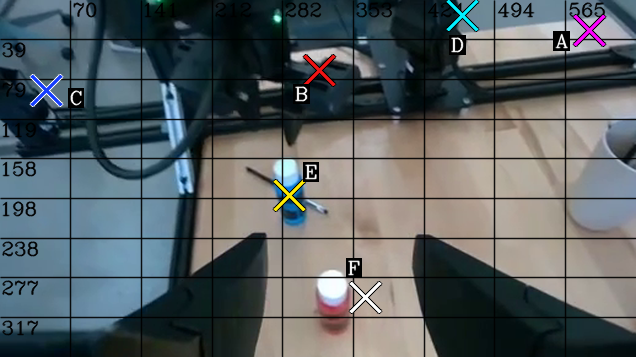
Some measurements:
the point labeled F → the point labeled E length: 14.5cm
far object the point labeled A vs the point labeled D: the point labeled D
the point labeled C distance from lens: 207.8cm
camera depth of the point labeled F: 45.2cm
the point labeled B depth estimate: 32.7cm
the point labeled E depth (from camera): 46.2cm
